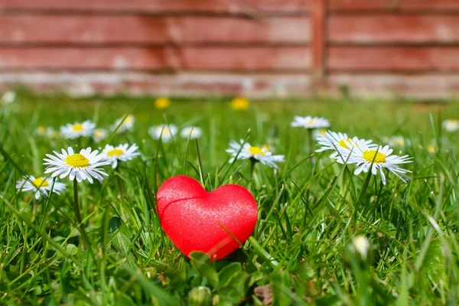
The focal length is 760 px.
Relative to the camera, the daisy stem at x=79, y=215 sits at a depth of 26.4 centimetres.
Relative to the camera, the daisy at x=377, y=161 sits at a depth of 26.3 centimetres.
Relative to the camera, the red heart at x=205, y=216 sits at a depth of 24.0 centimetres.
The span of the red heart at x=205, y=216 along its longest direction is 3.1 centimetres.
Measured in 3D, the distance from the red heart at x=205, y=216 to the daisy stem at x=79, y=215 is 5.1 centimetres.
